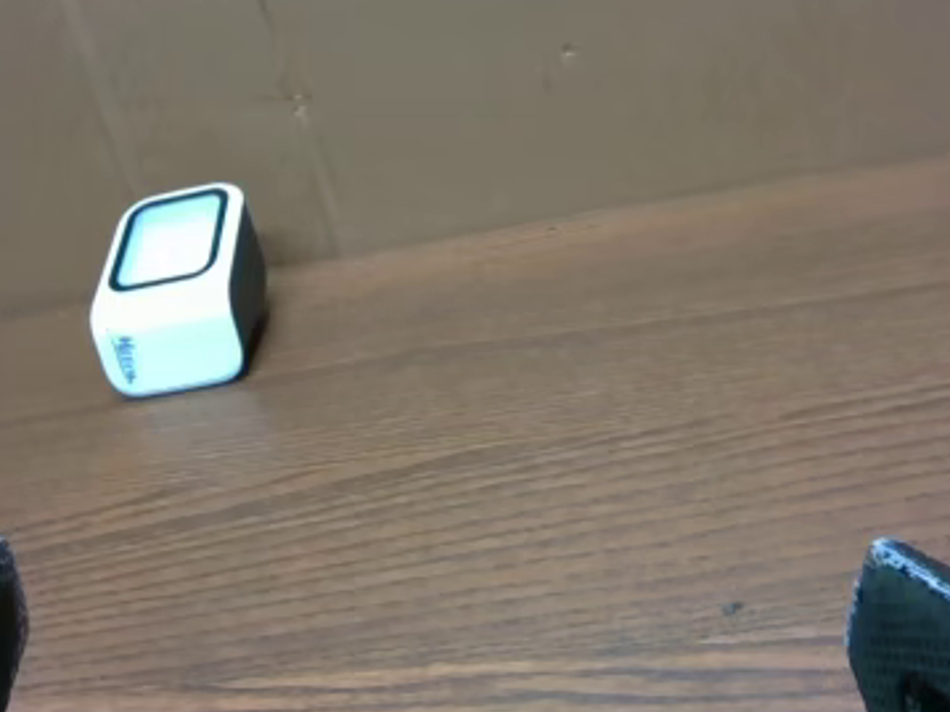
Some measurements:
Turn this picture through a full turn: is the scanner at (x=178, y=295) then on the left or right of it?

left

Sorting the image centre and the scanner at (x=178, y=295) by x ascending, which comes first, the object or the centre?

the object

